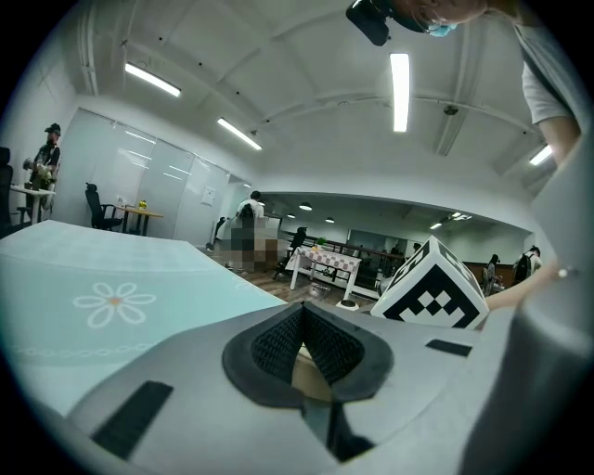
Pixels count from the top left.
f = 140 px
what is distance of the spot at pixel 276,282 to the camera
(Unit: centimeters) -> Around 239.4cm
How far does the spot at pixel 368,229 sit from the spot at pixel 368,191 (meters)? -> Around 2.037m
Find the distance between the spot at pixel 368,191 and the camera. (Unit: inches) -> Around 108.0in
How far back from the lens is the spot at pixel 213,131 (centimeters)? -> Around 287.0cm
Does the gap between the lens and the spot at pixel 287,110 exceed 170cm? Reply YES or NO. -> YES
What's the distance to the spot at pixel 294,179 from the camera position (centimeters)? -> Around 374.7cm
